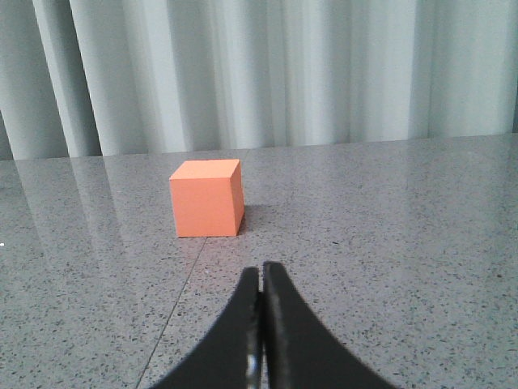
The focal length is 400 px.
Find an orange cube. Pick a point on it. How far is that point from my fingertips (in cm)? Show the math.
Where the fingertips would meet: at (266, 294), depth ≈ 11.7 cm
Orange cube: at (205, 186), depth ≈ 37.9 cm
Ahead = object depth - fingertip depth = 37.9 - 11.7 = 26.2 cm
Right of the fingertips ≈ -5.1 cm
Down from the fingertips ≈ -3.0 cm
Straight-line distance = √(ahead² + right² + down²) = √(26.2² + (-5.1)² + (-3.0)²) = 26.9 cm
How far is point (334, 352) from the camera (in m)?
0.071
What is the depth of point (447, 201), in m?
0.429
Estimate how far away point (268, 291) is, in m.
0.096
